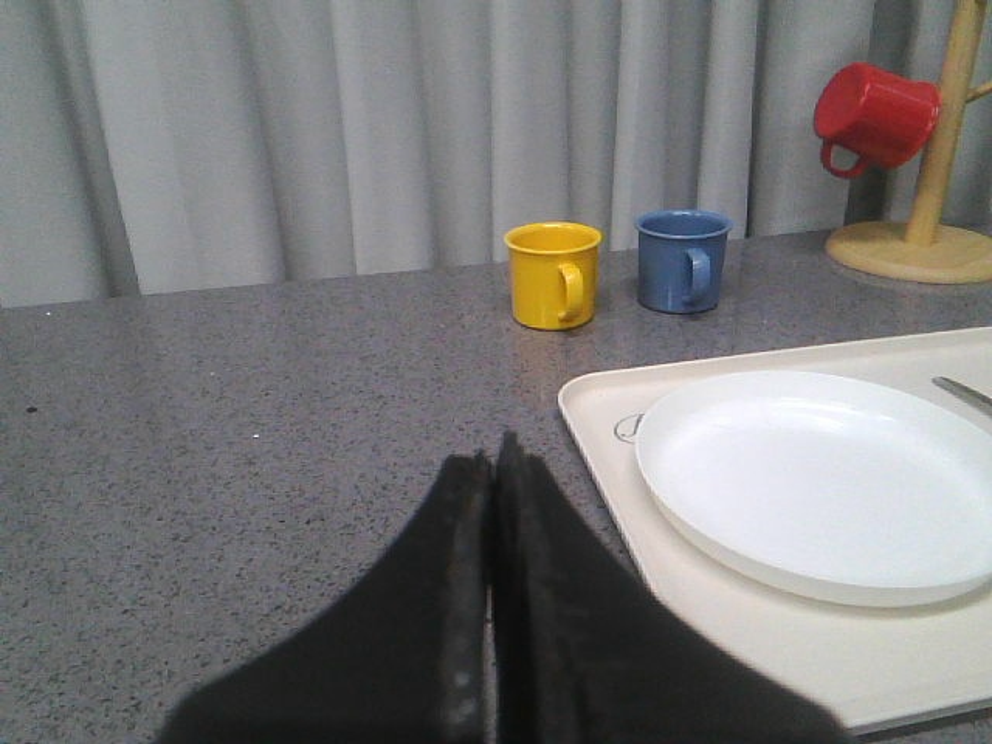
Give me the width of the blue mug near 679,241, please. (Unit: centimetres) 6.5 cm
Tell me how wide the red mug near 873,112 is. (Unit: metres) 0.091 m
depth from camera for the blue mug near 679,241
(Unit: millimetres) 583 mm
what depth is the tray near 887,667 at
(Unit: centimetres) 29.1 cm
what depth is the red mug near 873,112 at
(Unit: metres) 0.617 m
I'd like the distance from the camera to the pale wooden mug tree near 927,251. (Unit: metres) 0.689 m
